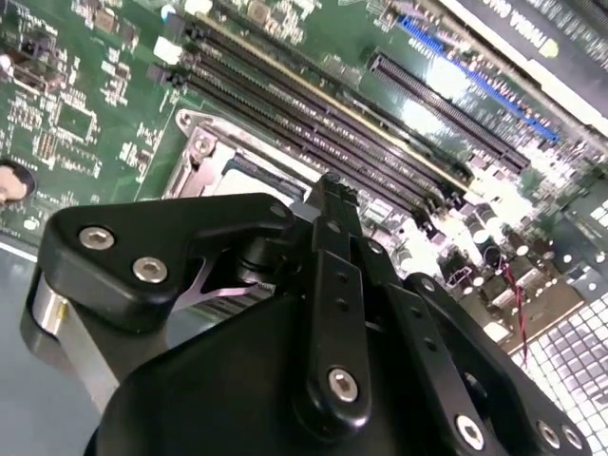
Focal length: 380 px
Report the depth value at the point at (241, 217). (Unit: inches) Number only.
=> 4.0
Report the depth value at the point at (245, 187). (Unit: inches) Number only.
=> 7.3
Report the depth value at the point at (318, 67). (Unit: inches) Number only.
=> 6.3
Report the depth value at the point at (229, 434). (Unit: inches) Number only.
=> 2.1
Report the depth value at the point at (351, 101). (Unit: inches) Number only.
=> 6.6
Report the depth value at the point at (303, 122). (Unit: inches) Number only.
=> 6.8
